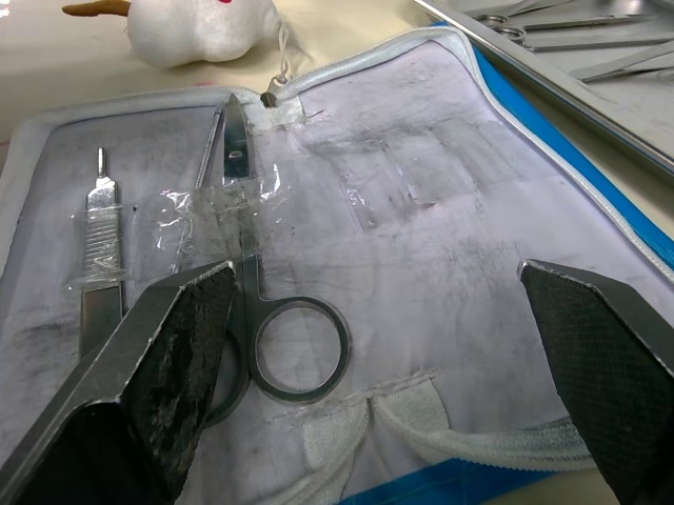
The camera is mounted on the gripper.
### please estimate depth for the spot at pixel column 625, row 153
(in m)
0.134

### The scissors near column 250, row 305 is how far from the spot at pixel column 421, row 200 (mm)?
57

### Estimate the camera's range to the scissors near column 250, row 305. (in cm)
10.3

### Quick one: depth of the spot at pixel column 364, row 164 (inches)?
5.2

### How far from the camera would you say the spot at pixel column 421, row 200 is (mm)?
120

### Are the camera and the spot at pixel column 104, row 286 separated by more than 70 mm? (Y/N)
Y

